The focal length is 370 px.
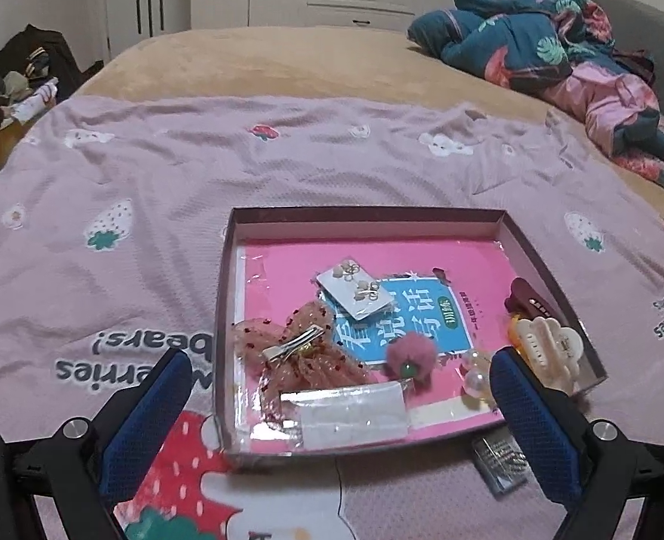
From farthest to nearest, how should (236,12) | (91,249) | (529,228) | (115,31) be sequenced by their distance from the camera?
(115,31) → (236,12) → (529,228) → (91,249)

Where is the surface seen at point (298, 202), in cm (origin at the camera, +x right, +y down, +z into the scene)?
(-3.6, -7.4, 39.8)

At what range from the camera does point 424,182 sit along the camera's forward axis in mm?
451

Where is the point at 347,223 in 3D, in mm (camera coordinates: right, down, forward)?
(16, -47, 367)

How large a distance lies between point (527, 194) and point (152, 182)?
50.5 centimetres

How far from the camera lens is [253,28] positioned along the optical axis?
1.289 metres

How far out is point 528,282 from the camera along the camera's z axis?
326 mm

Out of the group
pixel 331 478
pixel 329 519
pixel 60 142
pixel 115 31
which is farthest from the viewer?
pixel 115 31

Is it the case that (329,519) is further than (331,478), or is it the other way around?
(331,478)

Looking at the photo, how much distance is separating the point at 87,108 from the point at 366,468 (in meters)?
0.705

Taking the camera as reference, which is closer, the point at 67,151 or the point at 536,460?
the point at 536,460

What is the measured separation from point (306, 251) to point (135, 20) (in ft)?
10.514

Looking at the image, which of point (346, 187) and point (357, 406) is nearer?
point (357, 406)

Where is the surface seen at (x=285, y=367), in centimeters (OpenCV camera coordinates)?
(-3.1, 6.4, 23.7)

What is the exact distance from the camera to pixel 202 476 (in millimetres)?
201

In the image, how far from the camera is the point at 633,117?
62.3 cm

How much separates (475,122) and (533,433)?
0.668 m

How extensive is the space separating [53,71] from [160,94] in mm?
1449

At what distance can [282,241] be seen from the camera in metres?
0.361

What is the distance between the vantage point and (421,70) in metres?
0.973

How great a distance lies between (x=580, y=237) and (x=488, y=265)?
17.2 centimetres

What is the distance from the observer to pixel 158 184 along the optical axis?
1.295 feet

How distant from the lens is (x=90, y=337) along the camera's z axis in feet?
0.828
